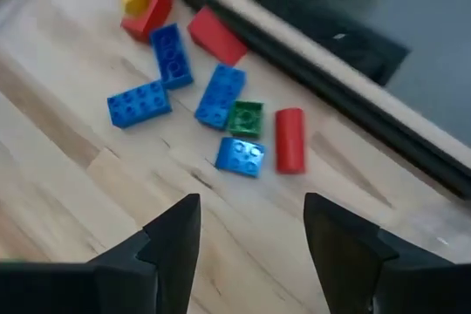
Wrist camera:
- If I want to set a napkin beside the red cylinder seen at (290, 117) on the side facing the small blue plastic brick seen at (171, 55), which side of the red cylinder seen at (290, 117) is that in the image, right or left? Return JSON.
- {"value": "left"}
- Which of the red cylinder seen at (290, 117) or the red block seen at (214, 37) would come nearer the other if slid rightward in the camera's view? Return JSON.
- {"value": "the red block"}
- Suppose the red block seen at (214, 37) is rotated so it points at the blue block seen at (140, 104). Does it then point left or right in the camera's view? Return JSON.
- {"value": "left"}
